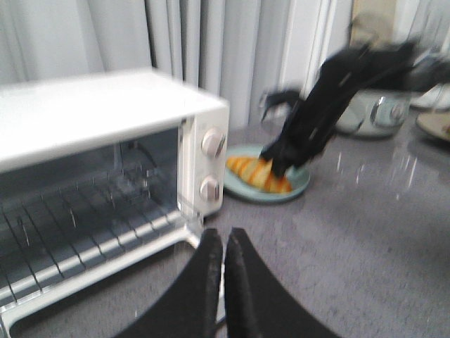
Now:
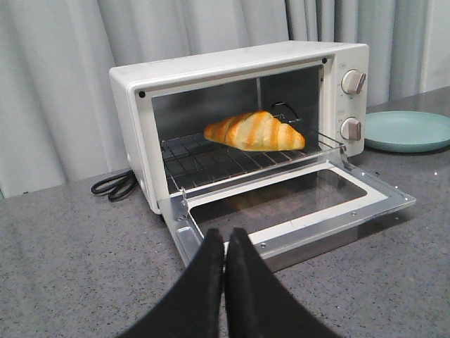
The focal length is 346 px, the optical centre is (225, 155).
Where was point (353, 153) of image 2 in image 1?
[211, 210]
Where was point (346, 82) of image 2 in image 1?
[206, 144]
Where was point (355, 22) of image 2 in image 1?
[221, 50]
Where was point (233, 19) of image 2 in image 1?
[81, 37]
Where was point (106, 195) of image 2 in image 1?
out of view
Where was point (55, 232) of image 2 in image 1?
out of view
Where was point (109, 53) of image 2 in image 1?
out of view
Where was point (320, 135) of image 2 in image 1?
[178, 196]
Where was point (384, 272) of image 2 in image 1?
out of view
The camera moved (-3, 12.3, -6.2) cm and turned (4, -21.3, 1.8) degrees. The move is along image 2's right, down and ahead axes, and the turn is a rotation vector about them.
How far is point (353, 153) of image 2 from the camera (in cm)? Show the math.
Same point in image 1: (211, 210)
Lens distortion: small
With the camera's turn undone = (211, 210) rotated by (-4, 21.3, -1.8) degrees = (347, 238)
Parallax in y = 238 − 153 = 85 px
Pixels from centre = 238 − 155 = 83 px
Depth = (focal length × move down − pixels from centre × move ahead) ÷ parallax = (346 × 12.3 − 83 × (-6.2)) ÷ 85 = (4255.8 − (-514.6)) ÷ 85 = 4770.4 ÷ 85 = 56.1 cm
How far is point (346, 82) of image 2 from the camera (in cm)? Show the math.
Same point in image 1: (206, 144)
Lens distortion: small
With the camera's turn undone = (206, 144) rotated by (-4, 21.3, -1.8) degrees = (339, 167)
Parallax in y = 167 − 82 = 85 px
Pixels from centre = 167 − 155 = 12 px
Depth = (focal length × move down − pixels from centre × move ahead) ÷ parallax = (346 × 12.3 − 12 × (-6.2)) ÷ 85 = (4255.8 − (-74.4)) ÷ 85 = 4330.2 ÷ 85 = 50.9 cm
